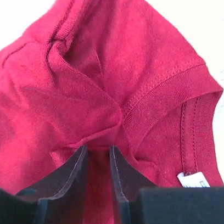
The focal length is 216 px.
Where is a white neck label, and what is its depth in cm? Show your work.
Location: (193, 179)
Edges: (179, 180), (206, 179)
Size in pixels = √((206 - 179)² + (180 - 179)²) = 27 px
Real size ≈ 1.8 cm
Distance from the camera = focal length · real size / size in pixels = 216 · 1.8 / 27 = 14.4 cm
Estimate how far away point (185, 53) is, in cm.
14.1
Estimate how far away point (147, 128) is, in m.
0.153
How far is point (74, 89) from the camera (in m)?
0.137
